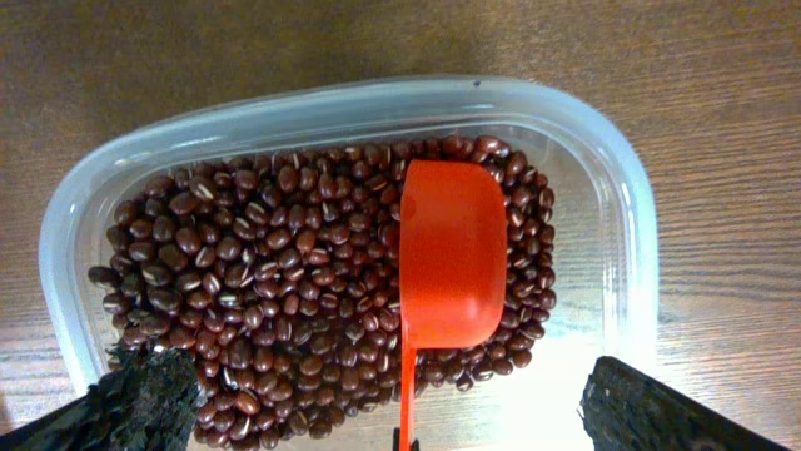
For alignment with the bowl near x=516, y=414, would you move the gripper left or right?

right

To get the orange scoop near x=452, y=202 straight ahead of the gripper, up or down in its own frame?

up

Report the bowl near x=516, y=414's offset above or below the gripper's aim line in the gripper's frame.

down 9.5cm

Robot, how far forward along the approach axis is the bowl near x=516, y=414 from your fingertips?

7.0cm

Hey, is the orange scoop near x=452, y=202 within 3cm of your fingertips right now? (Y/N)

N

